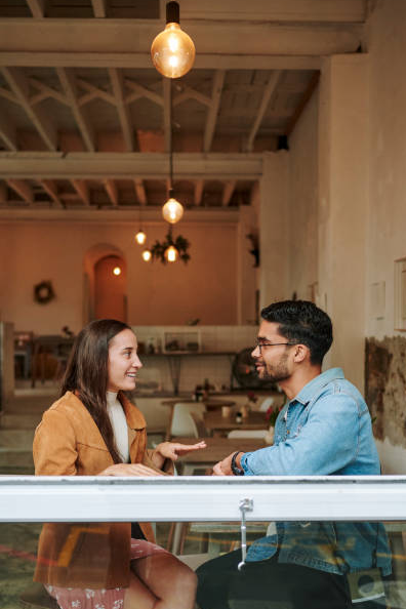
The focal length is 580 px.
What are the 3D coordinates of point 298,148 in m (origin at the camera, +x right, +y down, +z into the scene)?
(1.21, -1.98, 7.32)

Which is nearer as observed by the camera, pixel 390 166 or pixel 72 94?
pixel 390 166

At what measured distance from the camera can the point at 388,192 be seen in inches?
161

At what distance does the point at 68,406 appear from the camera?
1827mm

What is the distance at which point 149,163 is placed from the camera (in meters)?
8.17

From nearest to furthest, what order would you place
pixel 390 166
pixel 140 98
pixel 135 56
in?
pixel 390 166 → pixel 135 56 → pixel 140 98

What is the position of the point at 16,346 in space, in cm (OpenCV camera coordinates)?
(-412, 92, 1276)

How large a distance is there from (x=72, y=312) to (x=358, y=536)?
43.4ft

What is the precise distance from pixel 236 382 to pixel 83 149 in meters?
4.43

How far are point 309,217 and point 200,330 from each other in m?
3.80

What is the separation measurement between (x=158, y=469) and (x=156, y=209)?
37.8 ft

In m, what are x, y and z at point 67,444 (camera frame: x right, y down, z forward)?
(-0.41, 0.42, 1.73)

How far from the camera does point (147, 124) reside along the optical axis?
830 cm

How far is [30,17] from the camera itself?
4.64m

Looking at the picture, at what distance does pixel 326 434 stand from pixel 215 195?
1198 centimetres

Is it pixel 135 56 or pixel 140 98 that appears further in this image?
pixel 140 98

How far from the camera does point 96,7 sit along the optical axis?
14.7ft

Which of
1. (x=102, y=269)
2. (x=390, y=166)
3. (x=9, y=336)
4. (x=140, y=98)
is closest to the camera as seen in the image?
(x=390, y=166)

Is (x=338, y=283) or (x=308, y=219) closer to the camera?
(x=338, y=283)

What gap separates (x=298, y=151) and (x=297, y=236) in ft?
3.51

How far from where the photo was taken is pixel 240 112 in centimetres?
756

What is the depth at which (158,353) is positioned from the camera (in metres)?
9.42

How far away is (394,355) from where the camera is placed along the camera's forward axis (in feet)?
12.6
